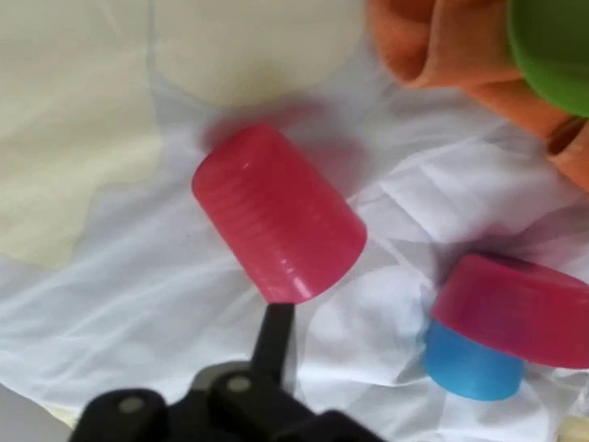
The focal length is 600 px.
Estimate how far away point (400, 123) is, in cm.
36.1
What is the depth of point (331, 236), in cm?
31.8
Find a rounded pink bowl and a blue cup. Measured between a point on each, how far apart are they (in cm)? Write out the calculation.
Rounded pink bowl: pixel (524, 312), depth ≈ 37.5 cm
Blue cup: pixel (471, 365), depth ≈ 40.3 cm
Difference across the image ≈ 4.7 cm
Depth difference = 40.3 - 37.5 = 2.8 cm
Distance = sqrt(difference across the image^2 + depth difference^2) = sqrt(4.7^2 + 2.8^2) = 5.5 cm
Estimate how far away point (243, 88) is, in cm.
33.3
